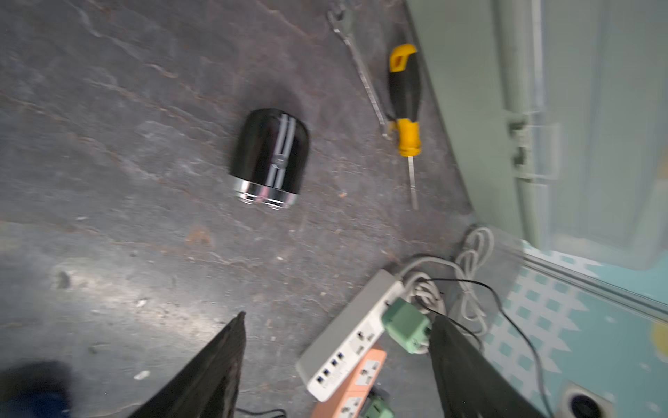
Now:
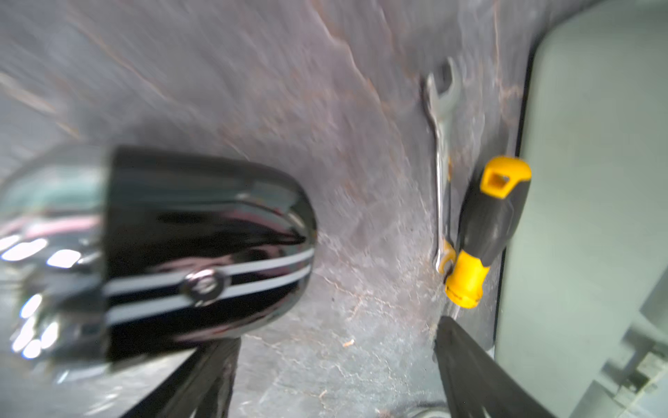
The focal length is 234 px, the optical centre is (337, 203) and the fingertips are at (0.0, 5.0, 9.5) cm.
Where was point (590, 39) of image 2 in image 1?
out of view
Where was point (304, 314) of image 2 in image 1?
[307, 172]
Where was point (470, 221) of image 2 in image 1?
[394, 95]
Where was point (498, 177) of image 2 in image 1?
[397, 59]
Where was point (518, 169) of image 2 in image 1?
[407, 49]
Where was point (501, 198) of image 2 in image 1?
[401, 70]
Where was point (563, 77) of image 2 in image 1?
out of view
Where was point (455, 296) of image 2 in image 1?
[403, 151]
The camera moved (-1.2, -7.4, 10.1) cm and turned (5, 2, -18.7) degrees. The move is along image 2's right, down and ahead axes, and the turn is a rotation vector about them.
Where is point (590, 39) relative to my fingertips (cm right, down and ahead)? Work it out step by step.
In image 1: out of view, so can't triangulate
Depth: about 11.7 cm
Right of the camera: about 12.8 cm
Down from the camera: about -7.7 cm
From the fingertips = (right, down, depth) - fingertips = (12.8, -7.7, 11.7) - (0.0, 5.0, 9.5) = (12.8, -12.7, 2.2) cm
Would closing now pinch that exact spot? no
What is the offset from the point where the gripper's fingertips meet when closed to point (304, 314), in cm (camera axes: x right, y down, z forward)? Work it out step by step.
In image 1: (307, 172)
Lens distortion: small, but non-square pixels can throw off triangulation
Depth: about 12.8 cm
Right of the camera: about -1.8 cm
Down from the camera: about 5.7 cm
From the fingertips = (right, down, depth) - fingertips = (-1.8, 5.7, 12.8) - (0.0, 5.0, 9.5) = (-1.8, 0.7, 3.3) cm
Would closing now pinch that exact spot? no
